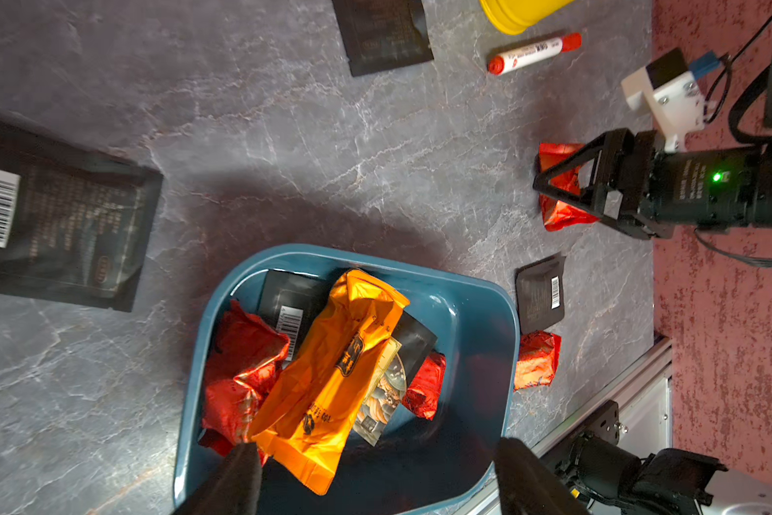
Pointing the TCP at the red-and-white marker means moving it in the image up.
